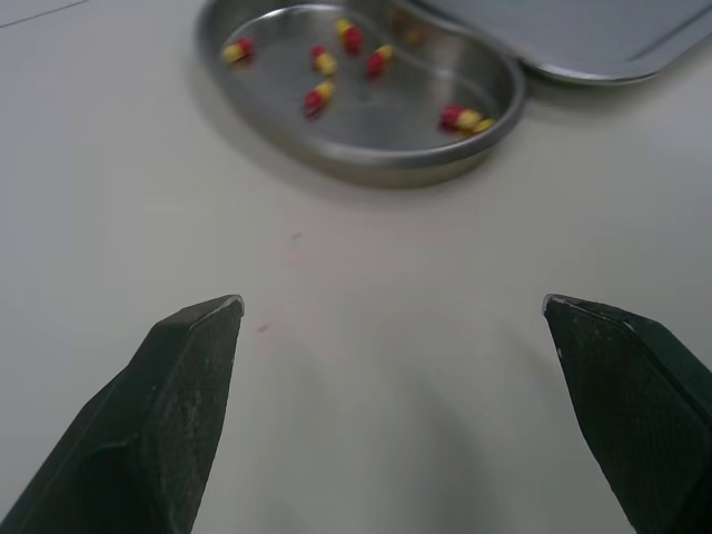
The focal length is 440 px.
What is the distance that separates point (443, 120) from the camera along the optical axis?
21.0 cm

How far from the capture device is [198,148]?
0.651 ft

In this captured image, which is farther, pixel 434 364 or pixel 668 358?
pixel 434 364

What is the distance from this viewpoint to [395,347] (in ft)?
0.485

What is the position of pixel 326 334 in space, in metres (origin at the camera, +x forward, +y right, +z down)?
(0.150, -0.010, 0.023)

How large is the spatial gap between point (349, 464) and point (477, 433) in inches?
1.53

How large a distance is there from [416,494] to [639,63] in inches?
8.40

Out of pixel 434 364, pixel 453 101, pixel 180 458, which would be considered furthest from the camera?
pixel 453 101

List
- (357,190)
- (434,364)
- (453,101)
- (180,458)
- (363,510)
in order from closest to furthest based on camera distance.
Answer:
(180,458) < (363,510) < (434,364) < (357,190) < (453,101)

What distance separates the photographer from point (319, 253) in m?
0.168

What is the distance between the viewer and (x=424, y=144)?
203 mm

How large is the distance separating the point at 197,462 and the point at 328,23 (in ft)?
0.829

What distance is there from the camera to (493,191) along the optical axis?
0.618 ft

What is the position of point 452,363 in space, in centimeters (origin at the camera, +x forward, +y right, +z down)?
(14.3, 3.1, 3.1)

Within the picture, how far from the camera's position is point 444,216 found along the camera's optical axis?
180 mm

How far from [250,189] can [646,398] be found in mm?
158

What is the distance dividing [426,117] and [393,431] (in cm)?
14.9

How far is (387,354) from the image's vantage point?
146mm

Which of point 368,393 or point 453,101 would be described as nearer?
point 368,393

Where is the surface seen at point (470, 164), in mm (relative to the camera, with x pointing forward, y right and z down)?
(181, 47, -43)

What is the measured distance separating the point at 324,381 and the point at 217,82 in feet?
0.462

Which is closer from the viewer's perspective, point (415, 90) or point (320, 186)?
point (320, 186)

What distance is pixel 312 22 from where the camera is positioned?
254 millimetres
